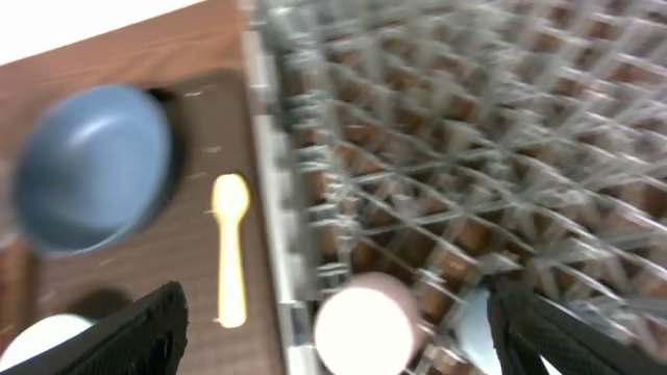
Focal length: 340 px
**To avoid the pink cup @ (x=364, y=323), does the gripper go right or left?
[A] left
[B] right**
A

**In image coordinates, is the pink cup @ (x=364, y=323) located right or left of the small light blue cup @ (x=474, y=328)?
[A] left
[B] right**
A

